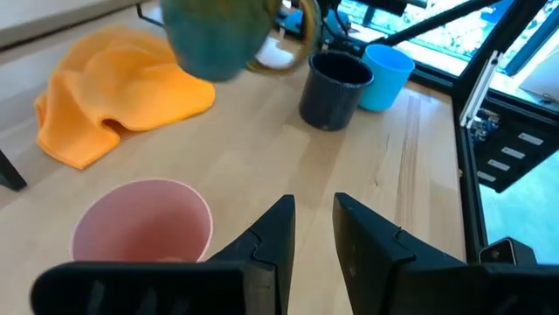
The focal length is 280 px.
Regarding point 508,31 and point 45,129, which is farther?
point 508,31

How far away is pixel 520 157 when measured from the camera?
0.627 metres

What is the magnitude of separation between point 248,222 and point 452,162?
1.174ft

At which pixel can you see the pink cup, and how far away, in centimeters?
(143, 232), 22.4 centimeters

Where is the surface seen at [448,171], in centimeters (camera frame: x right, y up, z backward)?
(26.5, -1.9, -44.7)

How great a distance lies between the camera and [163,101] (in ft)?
1.347

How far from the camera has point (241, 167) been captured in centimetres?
37.0

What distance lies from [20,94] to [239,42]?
1.159 ft

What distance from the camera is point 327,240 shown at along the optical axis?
0.321 m

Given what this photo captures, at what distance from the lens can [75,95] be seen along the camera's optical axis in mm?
355

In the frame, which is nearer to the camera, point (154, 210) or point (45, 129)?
point (154, 210)

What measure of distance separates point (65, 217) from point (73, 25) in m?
0.426

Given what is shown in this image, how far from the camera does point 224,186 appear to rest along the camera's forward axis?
1.128 feet

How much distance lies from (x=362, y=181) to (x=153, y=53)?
1.266 ft

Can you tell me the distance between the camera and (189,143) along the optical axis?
0.381 meters

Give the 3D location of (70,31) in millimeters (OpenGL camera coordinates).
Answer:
(-383, 233, -506)

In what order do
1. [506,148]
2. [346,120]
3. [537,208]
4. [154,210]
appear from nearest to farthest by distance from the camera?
[154,210]
[346,120]
[506,148]
[537,208]

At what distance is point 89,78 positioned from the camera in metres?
0.385
